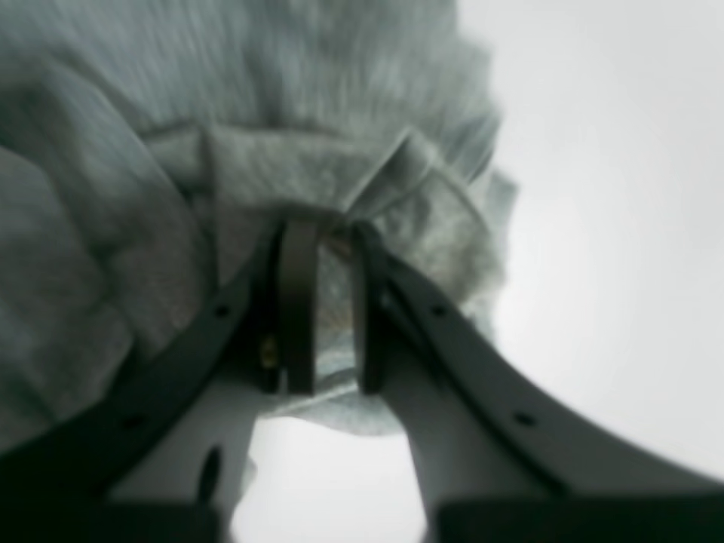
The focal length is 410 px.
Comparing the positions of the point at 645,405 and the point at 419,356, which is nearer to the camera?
the point at 419,356

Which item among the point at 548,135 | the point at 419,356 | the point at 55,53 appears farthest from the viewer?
the point at 548,135

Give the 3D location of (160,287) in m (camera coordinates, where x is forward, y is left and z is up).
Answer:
(0.123, 0.062, -0.005)

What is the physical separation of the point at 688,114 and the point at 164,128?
0.777 feet

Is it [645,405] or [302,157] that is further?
[645,405]

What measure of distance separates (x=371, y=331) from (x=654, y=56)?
0.205 meters

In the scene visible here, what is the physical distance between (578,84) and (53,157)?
211 millimetres

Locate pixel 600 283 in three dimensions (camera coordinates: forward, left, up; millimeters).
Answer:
(217, -119, -6)

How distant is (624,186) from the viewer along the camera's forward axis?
0.688 feet

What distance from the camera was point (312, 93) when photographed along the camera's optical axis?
0.132 meters

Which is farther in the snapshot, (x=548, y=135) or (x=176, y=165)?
(x=548, y=135)

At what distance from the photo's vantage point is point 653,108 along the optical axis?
0.205 metres

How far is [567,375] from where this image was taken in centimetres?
22.4

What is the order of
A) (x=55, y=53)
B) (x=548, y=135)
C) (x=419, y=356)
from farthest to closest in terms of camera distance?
(x=548, y=135), (x=55, y=53), (x=419, y=356)

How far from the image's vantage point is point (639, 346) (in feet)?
0.752

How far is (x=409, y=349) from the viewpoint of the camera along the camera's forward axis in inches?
3.18

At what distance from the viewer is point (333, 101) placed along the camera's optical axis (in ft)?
0.439

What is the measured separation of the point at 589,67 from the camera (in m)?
0.194

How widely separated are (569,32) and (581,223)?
0.086 metres

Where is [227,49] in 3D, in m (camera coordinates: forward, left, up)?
(0.126, 0.042, 0.070)

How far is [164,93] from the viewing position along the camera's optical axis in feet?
0.407
